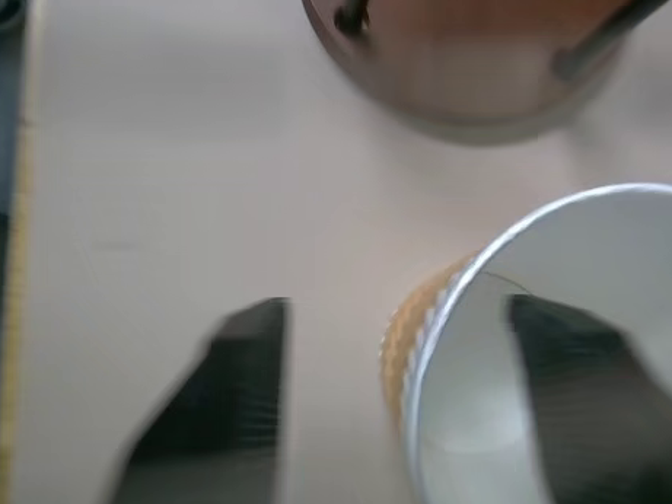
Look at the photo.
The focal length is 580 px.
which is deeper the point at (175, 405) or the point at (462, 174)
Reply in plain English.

Between the point at (462, 174) and the point at (175, 405), the one that lies farther from the camera is the point at (462, 174).

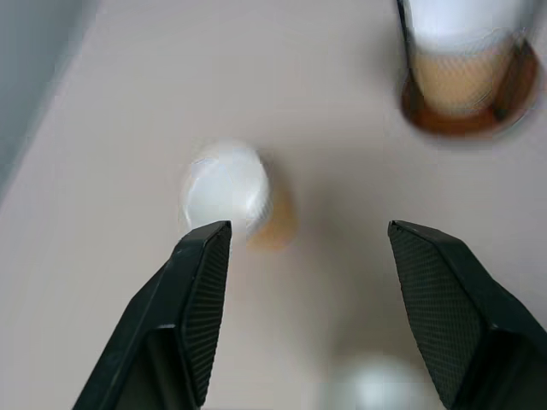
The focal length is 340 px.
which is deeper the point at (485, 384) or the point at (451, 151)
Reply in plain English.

Between the point at (451, 151) and the point at (485, 384), the one that lies farther from the camera is the point at (451, 151).

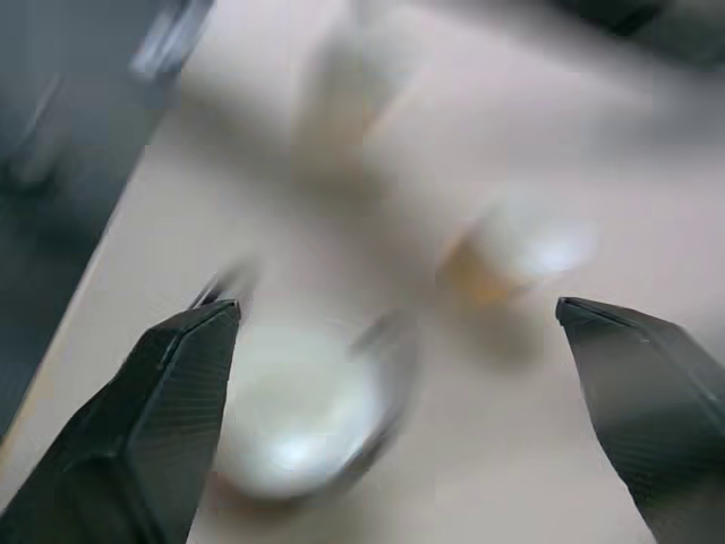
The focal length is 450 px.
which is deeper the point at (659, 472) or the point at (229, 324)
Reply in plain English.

Between the point at (229, 324) and the point at (659, 472), the one that lies farther from the camera is the point at (229, 324).

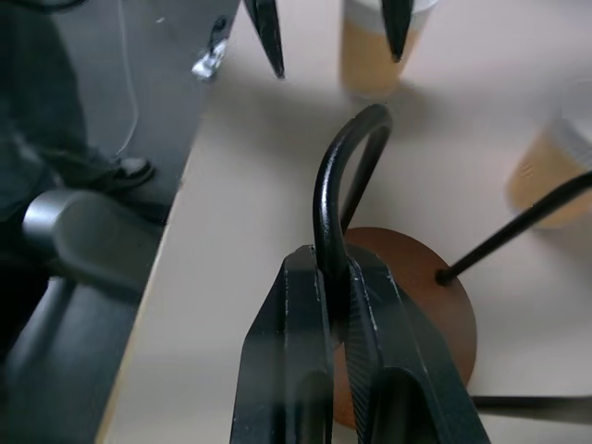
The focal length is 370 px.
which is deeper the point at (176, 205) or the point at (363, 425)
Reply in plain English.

Between the point at (363, 425) and the point at (176, 205), the one that lies farther from the camera is the point at (176, 205).

